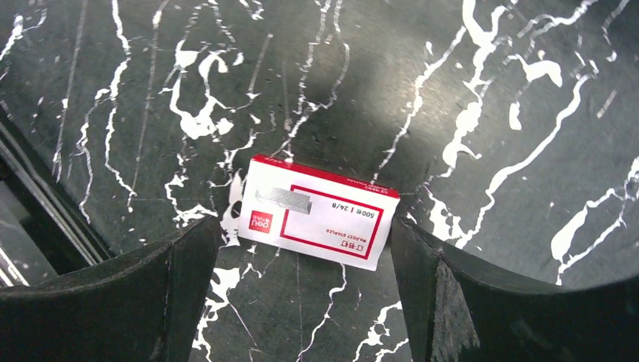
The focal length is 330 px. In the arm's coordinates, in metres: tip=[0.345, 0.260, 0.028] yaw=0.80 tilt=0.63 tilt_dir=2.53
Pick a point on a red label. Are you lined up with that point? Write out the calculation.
Red label: pixel (261, 222)
Going straight down, the gripper lands at: (303, 222)
Offset right in the image ~ -0.019 m
Offset up in the image ~ 0.000 m
Image right, in the arm's axes = (cos(yaw), sin(yaw)) = (cos(0.80), sin(0.80)) = (0.697, 0.717)
Image up, in the arm's axes = (-sin(yaw), cos(yaw)) = (-0.717, 0.697)
Move = offset right * image right + offset up * image up = -0.019 * (0.697, 0.717) + 0.000 * (-0.717, 0.697) = (-0.013, -0.014) m
Target = tip + move = (0.345, 0.260) + (-0.013, -0.014) = (0.332, 0.246) m
Length of the move = sqrt((-0.013)**2 + (-0.014)**2) = 0.019 m
Lined up (within 0.02 m)? 0.019 < 0.02, so yes
